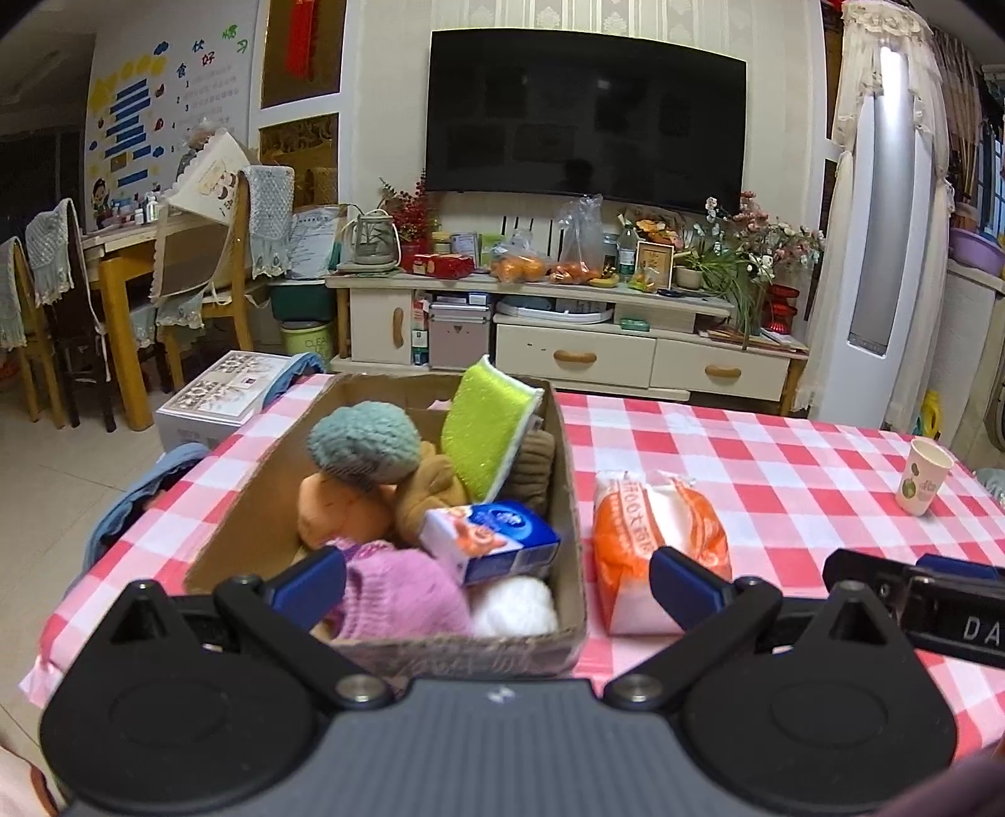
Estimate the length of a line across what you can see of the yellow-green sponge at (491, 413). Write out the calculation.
True size ≈ 7.9 cm
Endpoints: (459, 479), (509, 376)
Apparent size = √((509 - 459)² + (479 - 376)²) = 114 px
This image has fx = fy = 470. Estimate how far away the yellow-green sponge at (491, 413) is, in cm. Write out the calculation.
Depth = focal length · true size / apparent size = 470 · 7.9 / 114 = 32.6 cm
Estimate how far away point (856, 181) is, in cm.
98.2
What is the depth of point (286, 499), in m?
0.306
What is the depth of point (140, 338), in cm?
129.3
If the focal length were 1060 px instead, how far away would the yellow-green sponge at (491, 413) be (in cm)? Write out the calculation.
Depth = focal length · true size / apparent size = 1060 · 7.9 / 114 = 73.5 cm
